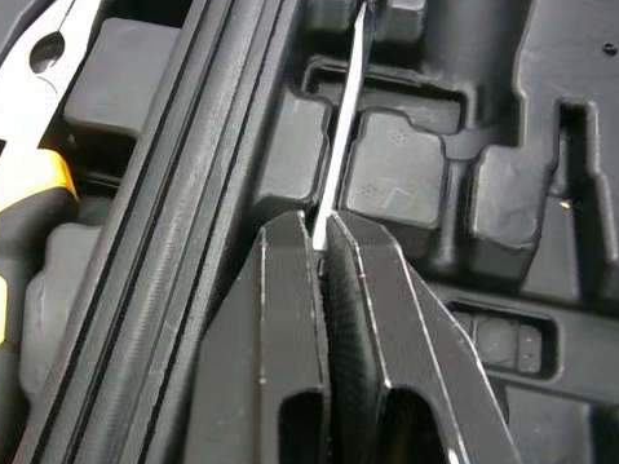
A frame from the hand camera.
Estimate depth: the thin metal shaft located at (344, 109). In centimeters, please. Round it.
12 centimeters
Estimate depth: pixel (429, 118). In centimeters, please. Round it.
13 centimeters
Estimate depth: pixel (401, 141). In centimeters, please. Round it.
11 centimeters
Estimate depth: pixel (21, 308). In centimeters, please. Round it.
10 centimeters
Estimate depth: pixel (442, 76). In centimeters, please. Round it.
13 centimeters
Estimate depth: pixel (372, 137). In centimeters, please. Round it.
11 centimeters
